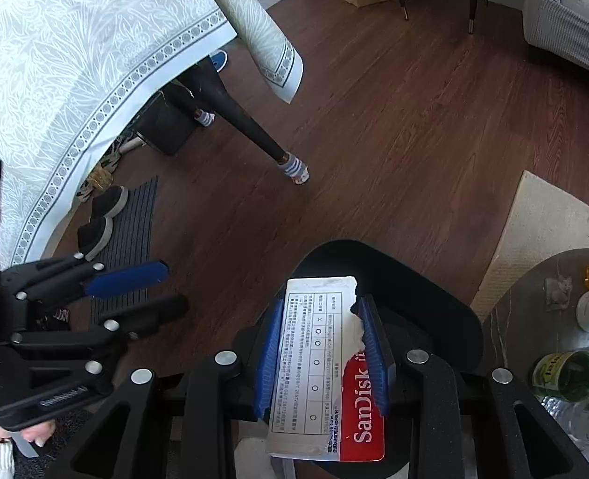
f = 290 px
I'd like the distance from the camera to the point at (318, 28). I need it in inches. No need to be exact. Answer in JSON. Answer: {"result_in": 42}
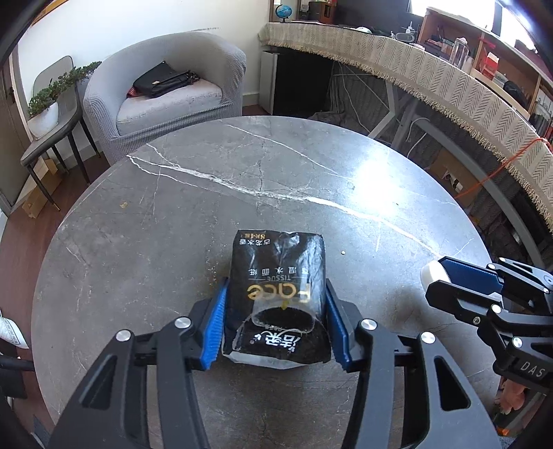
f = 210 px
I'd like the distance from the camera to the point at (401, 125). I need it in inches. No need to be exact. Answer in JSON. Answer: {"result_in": 34}
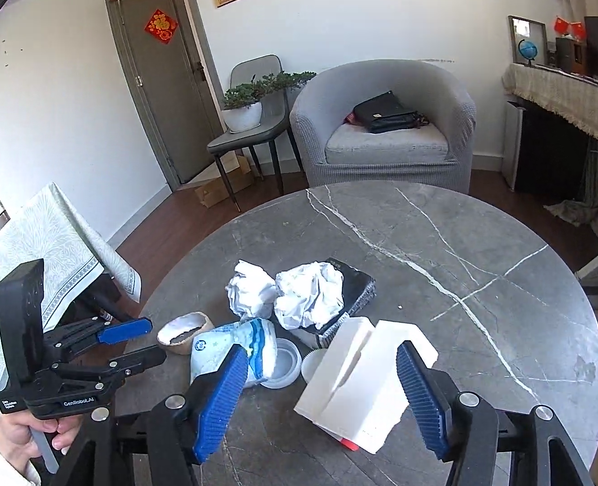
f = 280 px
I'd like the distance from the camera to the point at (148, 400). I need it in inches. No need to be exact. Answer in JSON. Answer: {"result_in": 8}
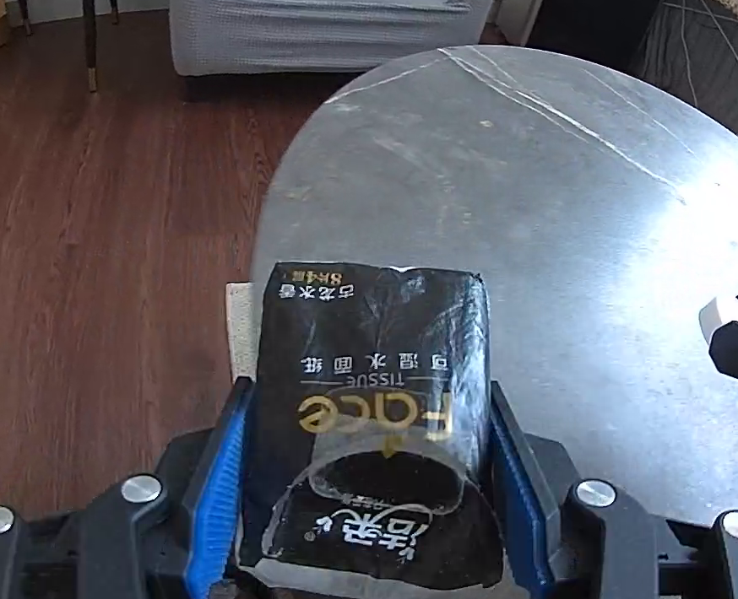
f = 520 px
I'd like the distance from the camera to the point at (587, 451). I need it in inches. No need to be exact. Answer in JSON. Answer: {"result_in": 7}
